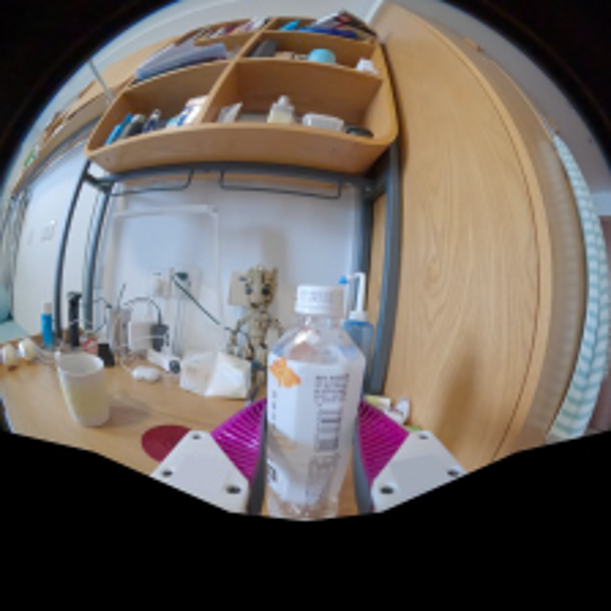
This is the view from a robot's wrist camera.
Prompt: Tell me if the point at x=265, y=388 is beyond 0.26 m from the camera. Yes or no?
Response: Yes.

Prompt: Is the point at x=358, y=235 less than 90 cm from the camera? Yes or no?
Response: Yes.

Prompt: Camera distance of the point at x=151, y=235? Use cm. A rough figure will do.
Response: 57 cm.

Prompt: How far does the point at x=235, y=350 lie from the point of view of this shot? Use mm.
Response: 506 mm.

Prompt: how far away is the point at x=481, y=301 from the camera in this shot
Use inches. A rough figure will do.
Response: 9 in.

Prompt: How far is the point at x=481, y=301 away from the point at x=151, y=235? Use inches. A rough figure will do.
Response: 30 in.

